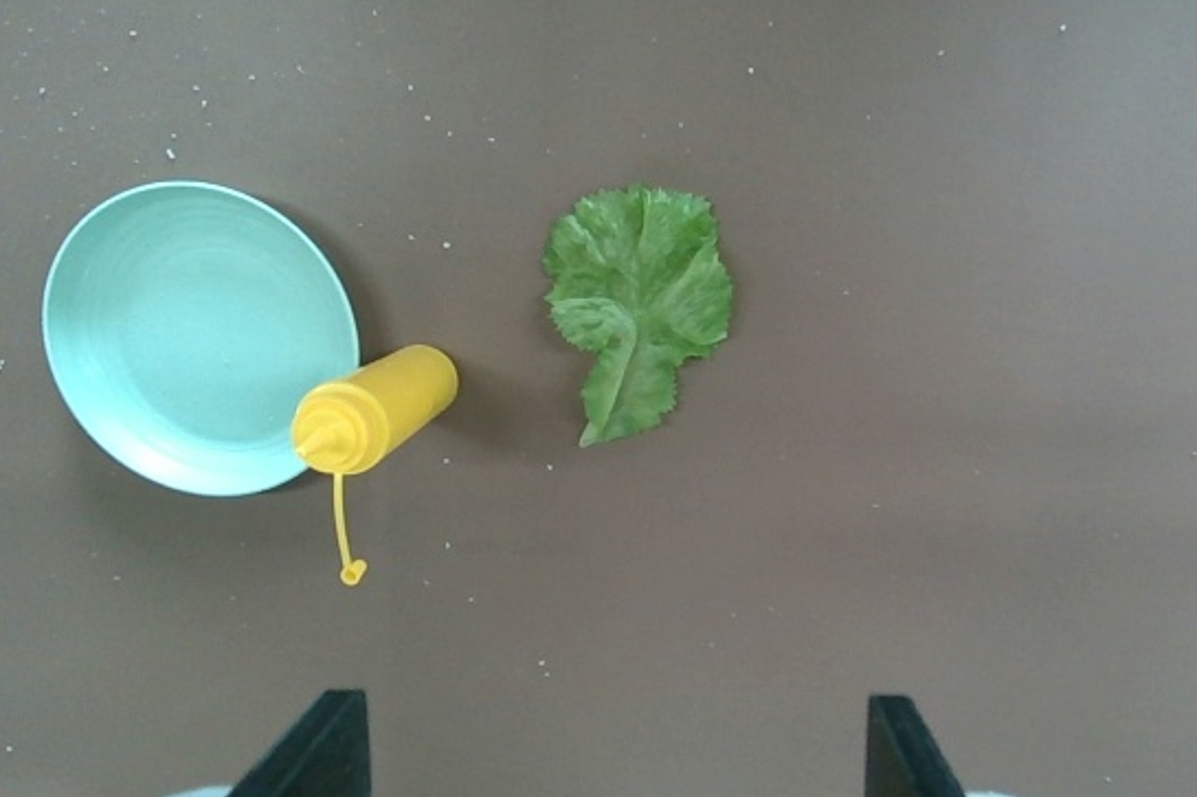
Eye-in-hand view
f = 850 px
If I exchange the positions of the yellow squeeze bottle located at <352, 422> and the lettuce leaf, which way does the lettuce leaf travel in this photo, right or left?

Left

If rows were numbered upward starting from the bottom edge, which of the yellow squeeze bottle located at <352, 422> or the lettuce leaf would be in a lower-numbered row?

The yellow squeeze bottle

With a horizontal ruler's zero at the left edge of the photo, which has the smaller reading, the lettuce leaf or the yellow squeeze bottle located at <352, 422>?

The yellow squeeze bottle

